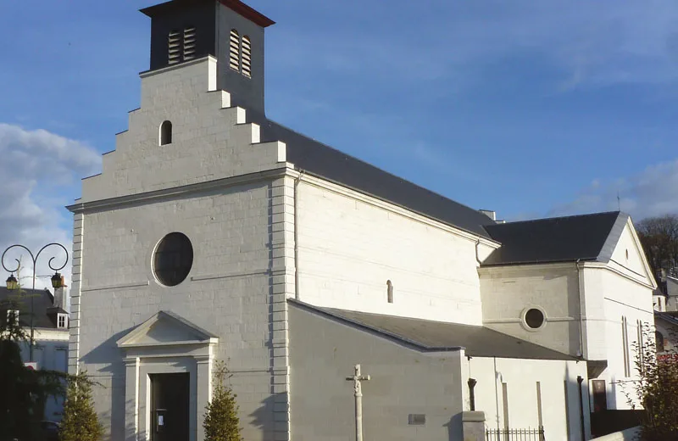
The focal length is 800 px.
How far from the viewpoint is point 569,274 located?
34281mm

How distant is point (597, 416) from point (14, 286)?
73.2ft

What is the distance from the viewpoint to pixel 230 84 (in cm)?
2614

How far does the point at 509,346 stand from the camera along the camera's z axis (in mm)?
30109

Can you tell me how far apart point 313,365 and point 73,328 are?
9.09 meters

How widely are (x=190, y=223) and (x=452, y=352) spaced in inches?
363

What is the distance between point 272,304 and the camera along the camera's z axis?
22.4 m

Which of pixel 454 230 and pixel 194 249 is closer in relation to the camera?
pixel 194 249

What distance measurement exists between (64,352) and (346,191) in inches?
1340

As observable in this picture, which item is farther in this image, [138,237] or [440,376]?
[138,237]

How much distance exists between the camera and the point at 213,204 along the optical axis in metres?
24.1

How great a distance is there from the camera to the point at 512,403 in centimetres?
2542

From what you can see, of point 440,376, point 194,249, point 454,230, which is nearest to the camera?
point 440,376

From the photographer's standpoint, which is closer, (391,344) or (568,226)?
(391,344)

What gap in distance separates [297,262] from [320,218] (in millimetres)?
1980

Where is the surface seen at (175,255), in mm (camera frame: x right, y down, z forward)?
(-5044, 1082, 24688)

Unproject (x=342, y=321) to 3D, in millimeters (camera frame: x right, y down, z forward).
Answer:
(101, 2687, 21297)

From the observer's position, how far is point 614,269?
35.1 meters

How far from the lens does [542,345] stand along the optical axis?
3397 centimetres

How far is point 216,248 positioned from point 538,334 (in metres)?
16.6

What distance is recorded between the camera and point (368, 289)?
25984 millimetres

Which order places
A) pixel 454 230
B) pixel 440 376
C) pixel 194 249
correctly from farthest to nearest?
pixel 454 230, pixel 194 249, pixel 440 376

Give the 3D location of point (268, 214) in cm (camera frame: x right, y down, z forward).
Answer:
(-203, -16, 2298)
